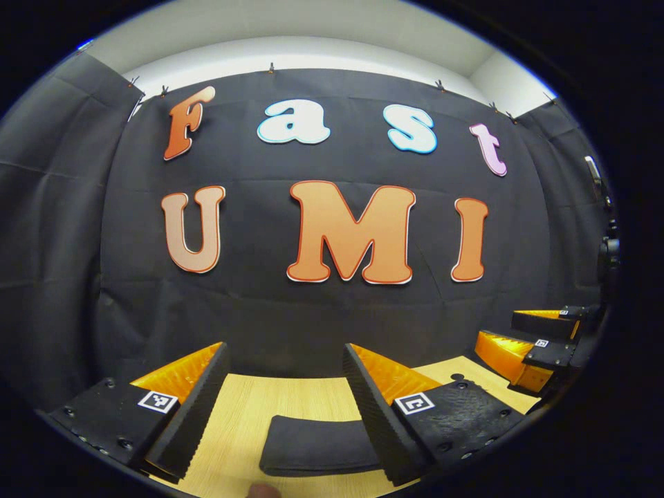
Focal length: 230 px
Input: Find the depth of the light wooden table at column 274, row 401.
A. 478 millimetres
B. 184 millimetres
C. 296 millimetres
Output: A
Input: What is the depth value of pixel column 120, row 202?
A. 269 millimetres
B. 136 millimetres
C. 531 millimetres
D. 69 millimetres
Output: C
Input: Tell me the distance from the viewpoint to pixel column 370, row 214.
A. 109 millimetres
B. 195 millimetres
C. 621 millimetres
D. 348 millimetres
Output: C
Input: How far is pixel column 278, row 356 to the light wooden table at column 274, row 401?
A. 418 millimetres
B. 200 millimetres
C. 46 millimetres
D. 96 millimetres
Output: B
